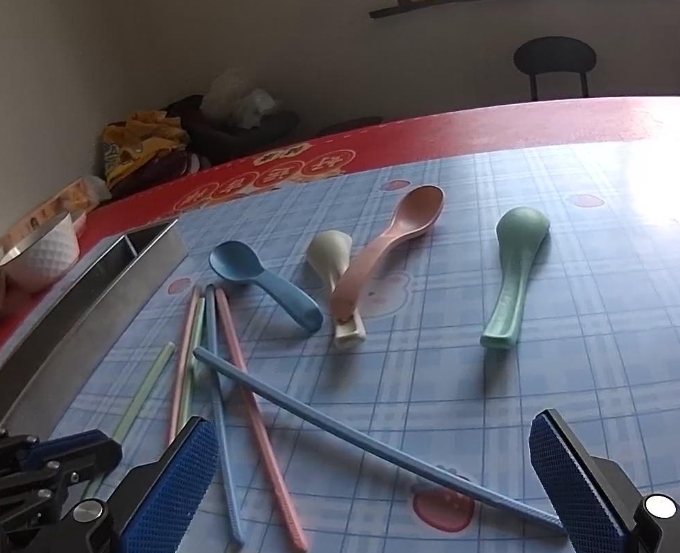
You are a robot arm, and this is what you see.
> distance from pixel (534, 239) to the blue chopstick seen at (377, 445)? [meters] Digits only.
0.157
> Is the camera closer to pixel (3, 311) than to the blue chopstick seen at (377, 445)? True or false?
false
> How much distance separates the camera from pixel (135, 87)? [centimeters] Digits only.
119.2
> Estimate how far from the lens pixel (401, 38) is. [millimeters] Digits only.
1127
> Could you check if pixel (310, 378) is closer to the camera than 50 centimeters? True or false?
true
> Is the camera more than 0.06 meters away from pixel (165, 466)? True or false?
true
